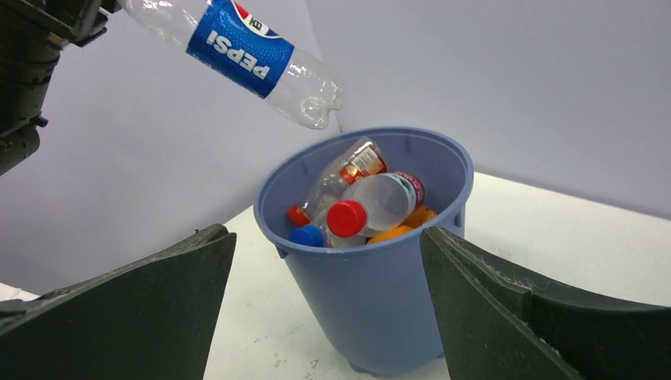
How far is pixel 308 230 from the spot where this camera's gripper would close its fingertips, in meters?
0.20

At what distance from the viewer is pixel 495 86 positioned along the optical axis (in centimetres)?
66.3

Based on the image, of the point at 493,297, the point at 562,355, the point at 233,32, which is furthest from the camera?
the point at 233,32

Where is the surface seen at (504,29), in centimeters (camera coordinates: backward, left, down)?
(-59.6, -30.0, -28.0)

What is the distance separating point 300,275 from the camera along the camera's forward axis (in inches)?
13.98

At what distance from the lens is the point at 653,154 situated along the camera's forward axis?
53.7cm

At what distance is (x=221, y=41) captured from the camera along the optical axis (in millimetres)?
278

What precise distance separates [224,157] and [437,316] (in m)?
0.82

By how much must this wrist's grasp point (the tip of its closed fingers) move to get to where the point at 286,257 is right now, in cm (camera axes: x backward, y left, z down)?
(-20.5, 4.5, 5.2)

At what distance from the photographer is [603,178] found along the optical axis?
60.9 centimetres

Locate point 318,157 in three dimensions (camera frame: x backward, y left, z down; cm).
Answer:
(-48.5, 2.0, -4.4)

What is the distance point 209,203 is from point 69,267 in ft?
1.03

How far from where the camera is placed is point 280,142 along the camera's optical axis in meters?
0.97

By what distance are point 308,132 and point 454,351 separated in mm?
950

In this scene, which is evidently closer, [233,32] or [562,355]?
[562,355]

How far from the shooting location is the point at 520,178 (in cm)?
73.1

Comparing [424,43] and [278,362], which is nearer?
[278,362]

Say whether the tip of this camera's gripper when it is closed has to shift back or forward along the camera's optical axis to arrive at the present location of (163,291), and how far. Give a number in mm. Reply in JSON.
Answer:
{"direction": "back", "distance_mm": 60}

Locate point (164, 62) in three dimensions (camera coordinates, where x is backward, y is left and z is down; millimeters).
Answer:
(-720, 357, -268)

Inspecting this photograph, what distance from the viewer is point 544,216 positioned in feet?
2.08

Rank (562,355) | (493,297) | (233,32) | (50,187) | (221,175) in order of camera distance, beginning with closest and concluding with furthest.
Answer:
1. (562,355)
2. (493,297)
3. (233,32)
4. (50,187)
5. (221,175)

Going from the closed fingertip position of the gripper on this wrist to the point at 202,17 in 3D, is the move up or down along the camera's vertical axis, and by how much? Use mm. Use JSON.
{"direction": "up", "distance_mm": 155}

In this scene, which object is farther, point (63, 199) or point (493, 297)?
point (63, 199)

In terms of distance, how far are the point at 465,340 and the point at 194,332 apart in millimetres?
84

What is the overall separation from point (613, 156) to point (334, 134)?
71.8 centimetres

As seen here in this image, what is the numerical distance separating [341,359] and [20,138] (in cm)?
46.9

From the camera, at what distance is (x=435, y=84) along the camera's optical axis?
0.76 m
